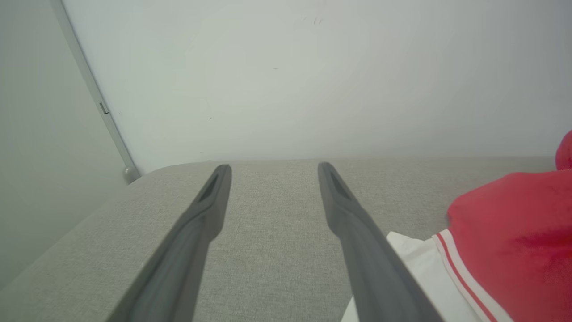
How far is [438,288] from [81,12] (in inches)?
36.45

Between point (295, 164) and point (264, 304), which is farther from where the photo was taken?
point (295, 164)

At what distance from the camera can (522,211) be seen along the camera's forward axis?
197 mm

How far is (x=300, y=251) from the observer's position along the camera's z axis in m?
0.239

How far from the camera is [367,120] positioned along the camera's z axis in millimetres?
573

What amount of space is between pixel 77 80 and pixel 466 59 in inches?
39.46

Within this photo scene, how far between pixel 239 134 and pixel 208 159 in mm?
152

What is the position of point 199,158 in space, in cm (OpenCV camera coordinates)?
(-28.1, 1.7, 72.1)

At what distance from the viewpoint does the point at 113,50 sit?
0.593 m

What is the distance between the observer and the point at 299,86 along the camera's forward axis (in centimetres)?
56.2

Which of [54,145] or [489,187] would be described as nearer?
[489,187]

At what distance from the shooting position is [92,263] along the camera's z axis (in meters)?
0.258

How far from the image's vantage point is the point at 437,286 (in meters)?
0.187

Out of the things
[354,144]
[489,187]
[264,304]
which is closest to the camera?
[264,304]

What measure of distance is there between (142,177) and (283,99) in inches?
14.98

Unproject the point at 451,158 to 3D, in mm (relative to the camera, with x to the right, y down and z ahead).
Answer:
(306, 9, 393)

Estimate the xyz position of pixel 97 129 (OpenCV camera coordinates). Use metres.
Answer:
(-0.575, -0.076, 0.655)

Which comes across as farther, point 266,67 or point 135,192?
point 266,67

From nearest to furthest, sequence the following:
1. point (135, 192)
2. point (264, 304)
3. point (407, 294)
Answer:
point (407, 294)
point (264, 304)
point (135, 192)

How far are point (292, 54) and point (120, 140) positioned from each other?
2.097ft

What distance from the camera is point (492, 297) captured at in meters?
0.169

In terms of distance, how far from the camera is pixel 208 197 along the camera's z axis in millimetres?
84

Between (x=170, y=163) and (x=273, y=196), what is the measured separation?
0.560m
